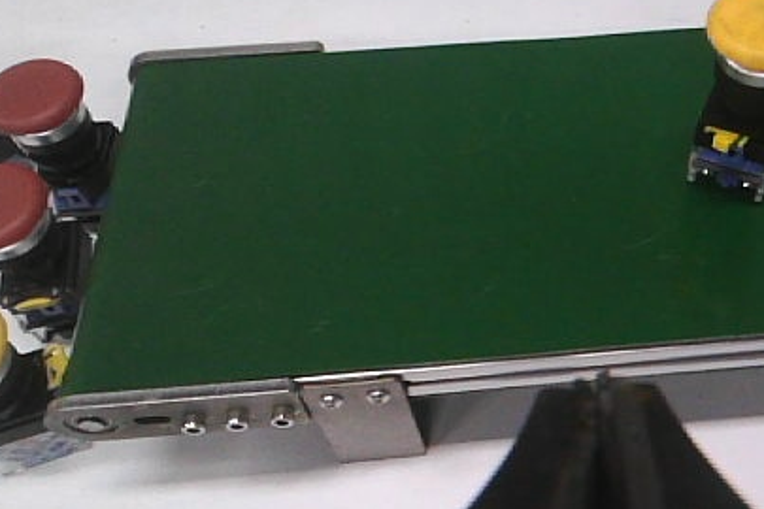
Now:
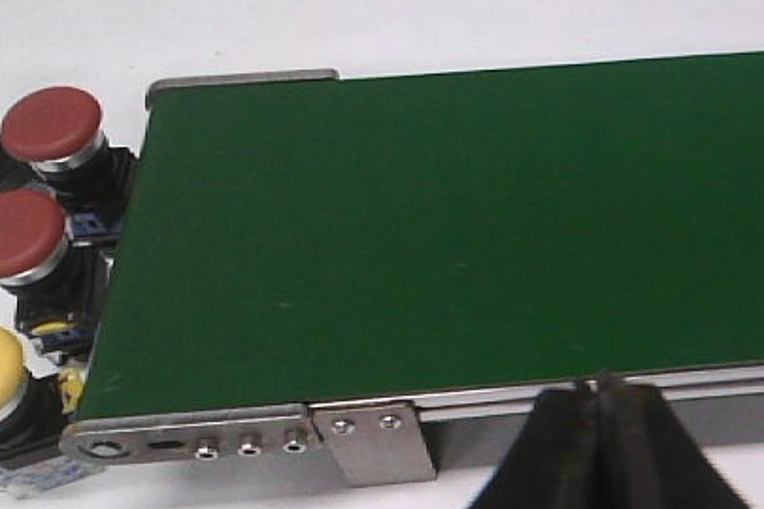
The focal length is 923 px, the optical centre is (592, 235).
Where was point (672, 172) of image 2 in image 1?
[662, 146]
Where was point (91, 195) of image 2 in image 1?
[74, 169]
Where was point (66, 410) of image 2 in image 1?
[52, 385]
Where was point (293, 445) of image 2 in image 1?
[281, 420]
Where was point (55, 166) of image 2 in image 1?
[37, 140]
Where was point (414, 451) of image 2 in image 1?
[403, 426]
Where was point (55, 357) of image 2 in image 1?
[40, 332]
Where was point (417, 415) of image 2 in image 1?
[406, 390]
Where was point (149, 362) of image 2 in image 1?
[135, 337]
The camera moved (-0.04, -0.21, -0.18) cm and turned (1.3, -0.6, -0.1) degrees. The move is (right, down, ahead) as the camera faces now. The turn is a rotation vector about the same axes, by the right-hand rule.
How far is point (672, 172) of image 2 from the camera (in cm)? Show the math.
Match in image 1: (662, 146)
Lens distortion: small
With the camera's turn undone = (662, 146) rotated by (-1.3, 0.6, 0.1) degrees = (672, 167)
Shift in y = 167 − 172 = -5 px, too small to triangulate
Depth ≈ 36.3 cm
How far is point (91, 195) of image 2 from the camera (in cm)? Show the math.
Match in image 1: (74, 169)
Lens distortion: small
With the camera's turn undone = (74, 169) rotated by (-1.3, 0.6, 0.1) degrees = (87, 189)
Shift in y = 189 − 195 = -6 px, too small to triangulate
Depth ≈ 39.1 cm
